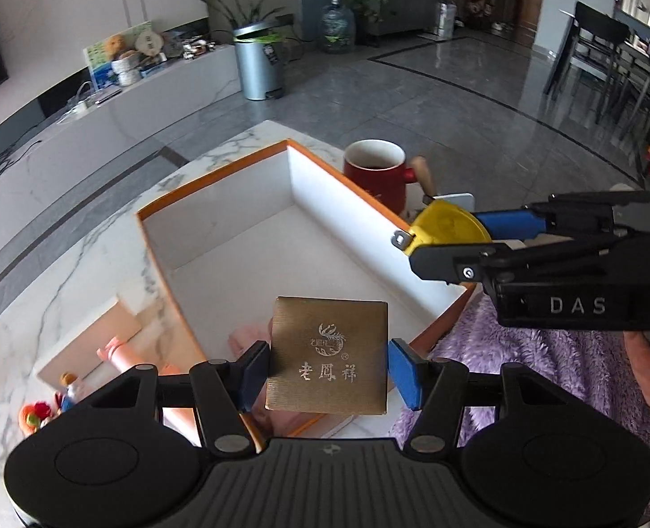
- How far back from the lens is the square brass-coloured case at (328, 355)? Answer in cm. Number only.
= 13
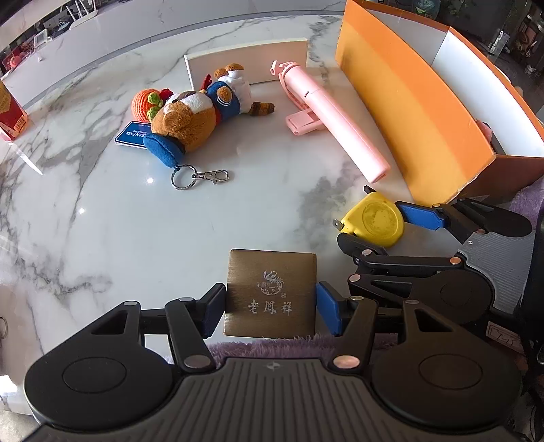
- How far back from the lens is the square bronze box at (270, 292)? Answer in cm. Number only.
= 15
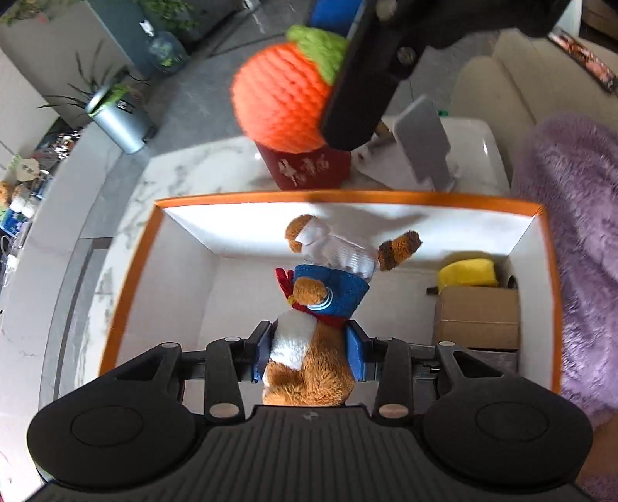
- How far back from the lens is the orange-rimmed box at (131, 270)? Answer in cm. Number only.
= 20
